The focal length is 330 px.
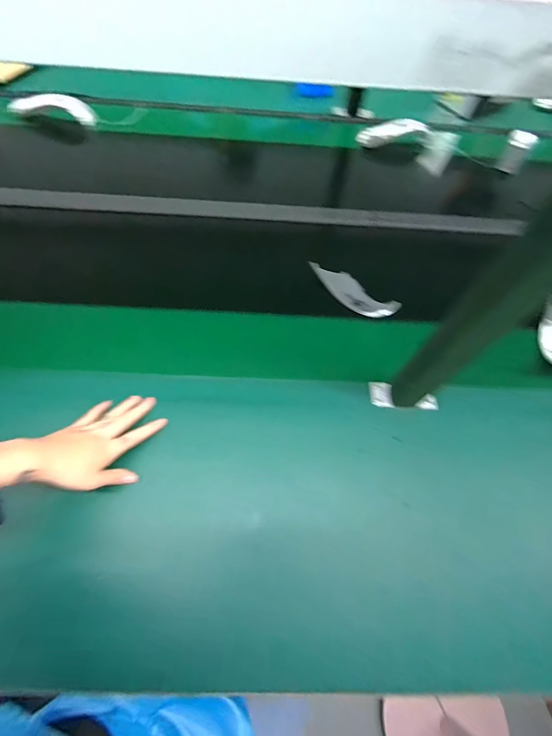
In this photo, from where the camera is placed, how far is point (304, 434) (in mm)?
625

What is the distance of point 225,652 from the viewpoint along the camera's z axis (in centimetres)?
55.8

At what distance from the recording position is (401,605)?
0.462 meters

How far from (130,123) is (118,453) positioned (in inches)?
39.22

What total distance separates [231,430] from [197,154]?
1.455 metres

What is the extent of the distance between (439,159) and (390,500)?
1.149 metres

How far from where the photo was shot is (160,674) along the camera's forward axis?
0.546 metres

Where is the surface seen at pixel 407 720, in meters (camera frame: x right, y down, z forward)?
(0.401, 1.076, 0.993)

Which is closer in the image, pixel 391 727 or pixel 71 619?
pixel 71 619

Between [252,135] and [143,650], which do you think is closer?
[143,650]

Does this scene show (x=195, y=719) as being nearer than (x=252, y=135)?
Yes

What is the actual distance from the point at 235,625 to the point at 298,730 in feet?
0.604

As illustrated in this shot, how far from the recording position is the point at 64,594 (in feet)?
1.745

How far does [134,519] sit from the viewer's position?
60.0 cm

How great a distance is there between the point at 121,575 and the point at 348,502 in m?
0.418

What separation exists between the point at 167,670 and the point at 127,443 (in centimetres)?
41.9

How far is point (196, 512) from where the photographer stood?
2.068 feet

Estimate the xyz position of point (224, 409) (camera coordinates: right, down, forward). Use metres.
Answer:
(-0.107, 0.087, 0.673)

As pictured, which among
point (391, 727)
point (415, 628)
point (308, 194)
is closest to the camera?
point (415, 628)

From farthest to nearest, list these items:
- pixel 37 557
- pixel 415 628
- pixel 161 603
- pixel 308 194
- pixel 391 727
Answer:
pixel 308 194 > pixel 391 727 > pixel 161 603 > pixel 37 557 > pixel 415 628

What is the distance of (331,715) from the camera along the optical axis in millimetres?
1055

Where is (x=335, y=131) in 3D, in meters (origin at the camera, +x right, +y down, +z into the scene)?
(0.214, -0.858, 1.180)

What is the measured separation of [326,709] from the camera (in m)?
1.073
